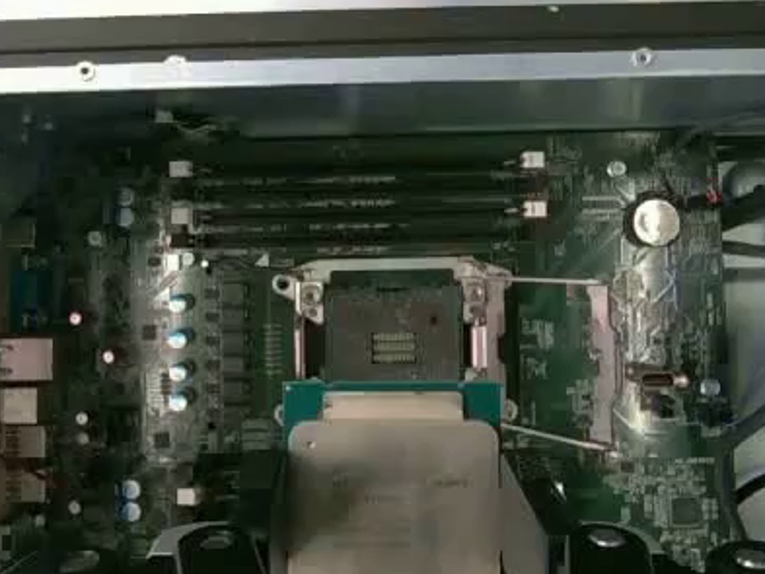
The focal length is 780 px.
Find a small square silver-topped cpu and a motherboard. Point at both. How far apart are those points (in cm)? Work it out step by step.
Small square silver-topped cpu: pixel (394, 499), depth ≈ 15.7 cm
Motherboard: pixel (199, 273), depth ≈ 33.6 cm
Offset in the image plane ≈ 7.7 cm
Depth offset = 33.6 - 15.7 = 17.9 cm
Distance = sqrt(offset in the image plane^2 + depth offset^2) = sqrt(7.7^2 + 17.9^2) = 19.5 cm
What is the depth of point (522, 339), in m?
0.331
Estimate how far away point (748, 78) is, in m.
0.195
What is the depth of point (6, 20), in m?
0.193
